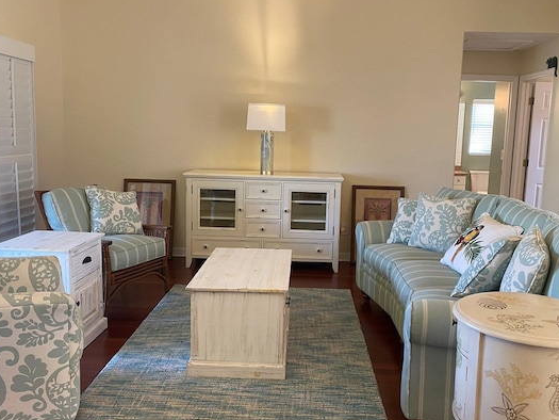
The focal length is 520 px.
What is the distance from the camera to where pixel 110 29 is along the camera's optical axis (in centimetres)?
486

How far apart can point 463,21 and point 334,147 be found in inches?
63.6

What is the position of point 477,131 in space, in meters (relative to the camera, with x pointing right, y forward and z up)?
(3.18, 8.29, 1.26)

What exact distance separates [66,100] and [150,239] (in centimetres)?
204

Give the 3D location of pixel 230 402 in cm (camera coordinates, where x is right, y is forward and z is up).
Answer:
(-22, 236, -86)

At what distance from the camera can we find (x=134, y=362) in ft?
8.97

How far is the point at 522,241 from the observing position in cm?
226

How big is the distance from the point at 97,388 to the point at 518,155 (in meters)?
5.21

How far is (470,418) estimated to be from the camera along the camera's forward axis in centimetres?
179

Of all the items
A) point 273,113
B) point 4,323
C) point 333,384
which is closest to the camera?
point 4,323

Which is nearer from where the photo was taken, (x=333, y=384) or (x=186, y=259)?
(x=333, y=384)

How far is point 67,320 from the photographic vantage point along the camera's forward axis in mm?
2054

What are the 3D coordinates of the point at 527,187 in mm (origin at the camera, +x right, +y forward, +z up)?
(2830, 5883, 261)

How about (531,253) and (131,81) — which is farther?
(131,81)

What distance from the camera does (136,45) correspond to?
4865 millimetres

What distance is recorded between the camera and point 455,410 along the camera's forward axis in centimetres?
192

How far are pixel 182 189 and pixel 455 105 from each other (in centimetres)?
269

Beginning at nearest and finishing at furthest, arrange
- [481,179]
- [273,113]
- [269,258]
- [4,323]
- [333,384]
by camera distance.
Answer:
[4,323], [333,384], [269,258], [273,113], [481,179]

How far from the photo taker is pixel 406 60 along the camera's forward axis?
4779 mm

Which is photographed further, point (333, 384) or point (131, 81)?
point (131, 81)

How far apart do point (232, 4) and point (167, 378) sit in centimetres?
348

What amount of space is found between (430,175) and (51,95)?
3586mm

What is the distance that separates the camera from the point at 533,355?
164 cm
